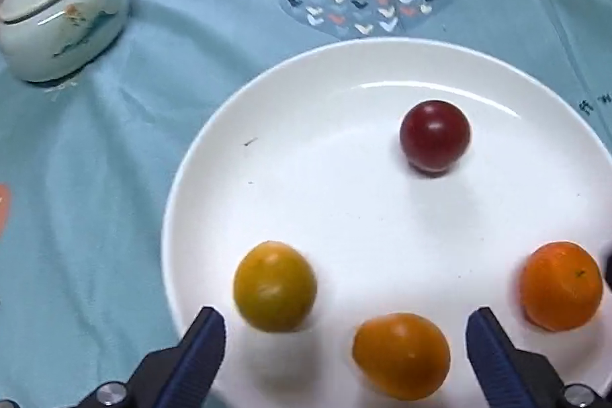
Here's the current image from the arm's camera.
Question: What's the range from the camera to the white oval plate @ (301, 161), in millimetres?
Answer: 242 millimetres

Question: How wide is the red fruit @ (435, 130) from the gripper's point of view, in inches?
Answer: 1.6 inches

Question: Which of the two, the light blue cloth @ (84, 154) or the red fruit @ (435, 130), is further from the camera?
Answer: The light blue cloth

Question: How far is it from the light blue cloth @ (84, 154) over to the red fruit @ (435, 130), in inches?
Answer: 9.2 inches

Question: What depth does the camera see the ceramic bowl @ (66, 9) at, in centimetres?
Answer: 25.2 centimetres

